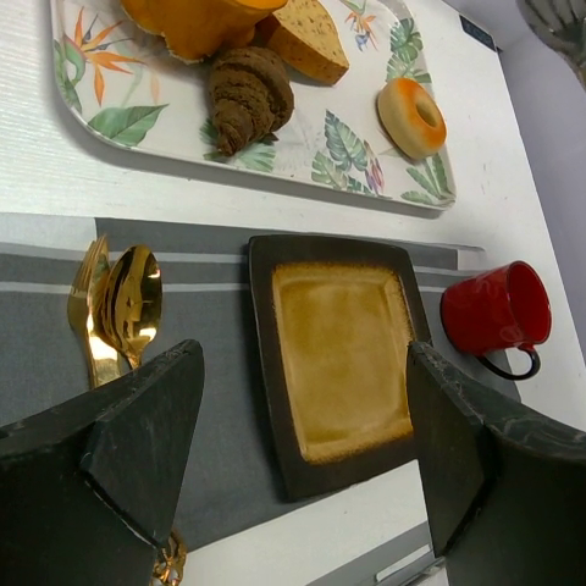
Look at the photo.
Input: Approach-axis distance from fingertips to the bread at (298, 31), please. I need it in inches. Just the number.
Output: 14.5
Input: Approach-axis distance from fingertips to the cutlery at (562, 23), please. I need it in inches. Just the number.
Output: 12.9
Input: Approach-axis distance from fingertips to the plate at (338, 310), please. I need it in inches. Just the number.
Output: 7.0
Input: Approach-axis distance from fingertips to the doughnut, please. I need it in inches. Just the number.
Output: 15.9
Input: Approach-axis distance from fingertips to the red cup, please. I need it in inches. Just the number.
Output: 8.4
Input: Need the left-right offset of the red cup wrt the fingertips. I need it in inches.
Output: 7.1 right
